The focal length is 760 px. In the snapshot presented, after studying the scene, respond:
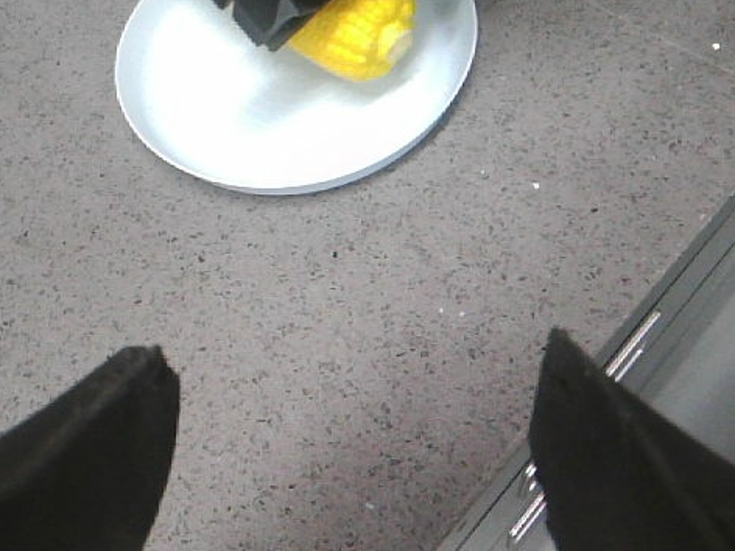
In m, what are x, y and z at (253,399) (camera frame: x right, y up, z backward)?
(-0.046, -0.050, -0.312)

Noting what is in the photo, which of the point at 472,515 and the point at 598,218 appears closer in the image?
the point at 472,515

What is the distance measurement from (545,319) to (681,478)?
0.771 ft

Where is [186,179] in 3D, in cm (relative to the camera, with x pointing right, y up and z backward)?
(-8.8, 4.6, -36.7)

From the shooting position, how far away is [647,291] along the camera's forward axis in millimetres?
313

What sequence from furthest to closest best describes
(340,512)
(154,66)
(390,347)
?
(154,66), (390,347), (340,512)

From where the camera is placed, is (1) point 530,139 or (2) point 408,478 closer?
(2) point 408,478

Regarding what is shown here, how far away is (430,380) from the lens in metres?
0.307

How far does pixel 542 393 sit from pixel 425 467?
0.181 m

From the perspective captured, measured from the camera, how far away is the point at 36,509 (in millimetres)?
80

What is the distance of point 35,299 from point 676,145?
29.7cm

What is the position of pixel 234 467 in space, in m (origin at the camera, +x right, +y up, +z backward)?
(-0.051, -0.074, -0.300)

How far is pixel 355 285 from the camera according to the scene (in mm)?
330

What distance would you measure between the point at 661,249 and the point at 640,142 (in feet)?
0.186

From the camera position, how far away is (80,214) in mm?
366

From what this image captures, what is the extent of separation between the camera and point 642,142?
0.346 meters

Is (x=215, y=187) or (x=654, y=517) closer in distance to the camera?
(x=654, y=517)

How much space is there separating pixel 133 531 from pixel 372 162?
25.0 centimetres

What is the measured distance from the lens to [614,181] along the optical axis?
33.9 centimetres

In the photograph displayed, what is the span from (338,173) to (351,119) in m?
0.034

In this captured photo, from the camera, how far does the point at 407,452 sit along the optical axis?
0.969 feet

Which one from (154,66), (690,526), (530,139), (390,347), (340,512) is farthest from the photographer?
(154,66)

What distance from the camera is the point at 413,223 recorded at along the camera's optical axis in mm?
341
